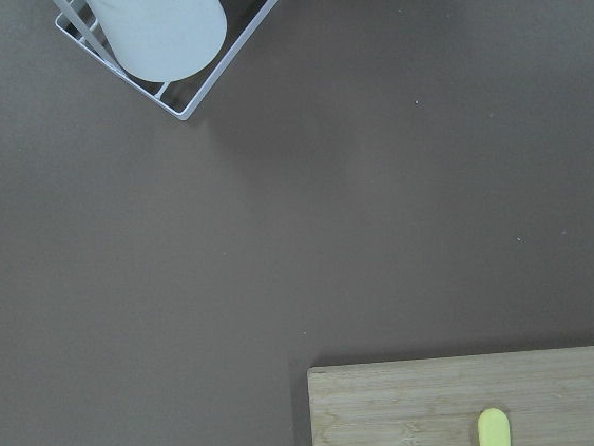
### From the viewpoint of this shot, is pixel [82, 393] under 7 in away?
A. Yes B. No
B

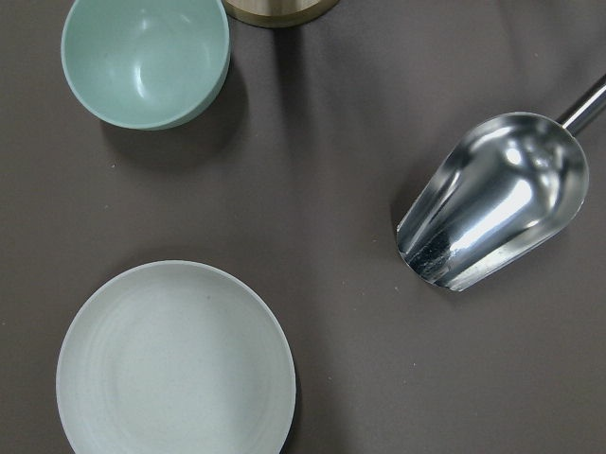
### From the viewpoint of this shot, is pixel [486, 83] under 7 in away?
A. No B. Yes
A

